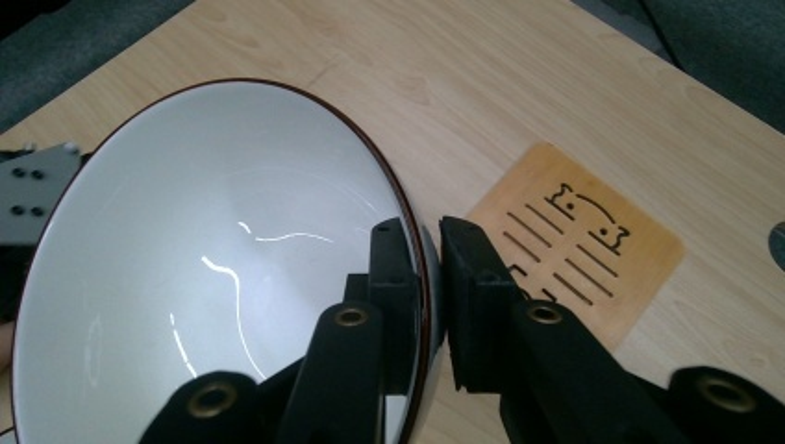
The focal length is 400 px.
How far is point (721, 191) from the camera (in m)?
0.328
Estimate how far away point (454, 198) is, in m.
0.329
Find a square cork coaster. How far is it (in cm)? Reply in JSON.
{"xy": [589, 254], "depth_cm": 30.9}
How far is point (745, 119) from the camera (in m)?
0.350
